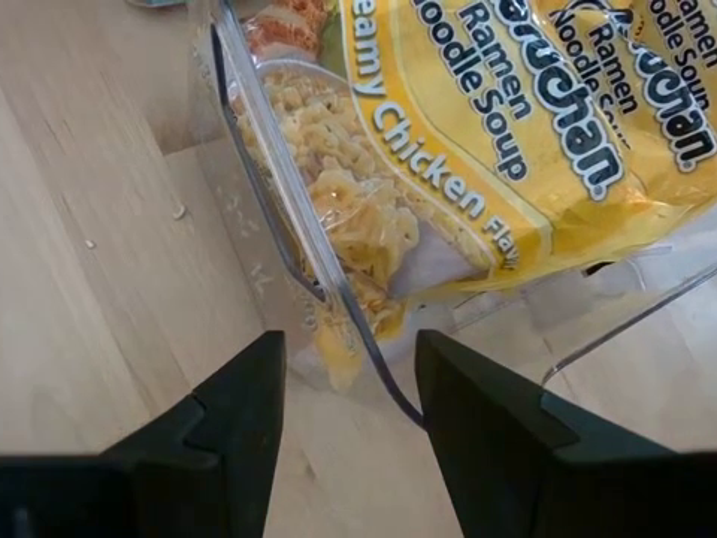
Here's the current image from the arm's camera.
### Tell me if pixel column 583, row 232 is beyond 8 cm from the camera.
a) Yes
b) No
a)

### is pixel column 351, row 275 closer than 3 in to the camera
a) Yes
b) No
b)

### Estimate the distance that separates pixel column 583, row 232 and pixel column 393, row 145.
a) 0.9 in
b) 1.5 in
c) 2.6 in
c)

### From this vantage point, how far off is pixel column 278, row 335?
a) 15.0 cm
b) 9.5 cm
b)

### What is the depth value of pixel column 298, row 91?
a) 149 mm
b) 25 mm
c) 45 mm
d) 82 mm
a)

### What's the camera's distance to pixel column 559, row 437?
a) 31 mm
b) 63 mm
b)

